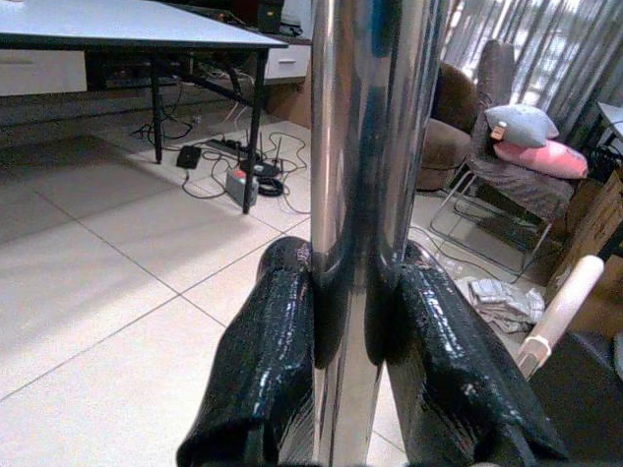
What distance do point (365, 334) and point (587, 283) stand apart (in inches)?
13.99

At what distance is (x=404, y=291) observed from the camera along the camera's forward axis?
79 mm

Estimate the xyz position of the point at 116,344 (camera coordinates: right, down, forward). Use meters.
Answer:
(-0.485, 0.277, 0.996)

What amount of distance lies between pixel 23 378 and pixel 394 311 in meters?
1.078

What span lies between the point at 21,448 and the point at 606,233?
1499 millimetres

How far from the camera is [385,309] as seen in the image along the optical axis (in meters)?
0.080

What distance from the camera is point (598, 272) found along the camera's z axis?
1.142ft

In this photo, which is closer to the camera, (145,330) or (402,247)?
(402,247)

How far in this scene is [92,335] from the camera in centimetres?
100.2

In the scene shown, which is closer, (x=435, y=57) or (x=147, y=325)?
(x=435, y=57)

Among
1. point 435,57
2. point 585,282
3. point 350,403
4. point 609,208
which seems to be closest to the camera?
point 435,57

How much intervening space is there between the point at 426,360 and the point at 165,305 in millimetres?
1165

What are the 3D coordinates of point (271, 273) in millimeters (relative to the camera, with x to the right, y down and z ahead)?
(-8, 8, 80)

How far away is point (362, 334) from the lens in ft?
0.269

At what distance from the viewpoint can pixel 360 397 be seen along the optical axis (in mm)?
98

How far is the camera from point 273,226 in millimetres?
1567

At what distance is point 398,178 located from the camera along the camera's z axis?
68 mm
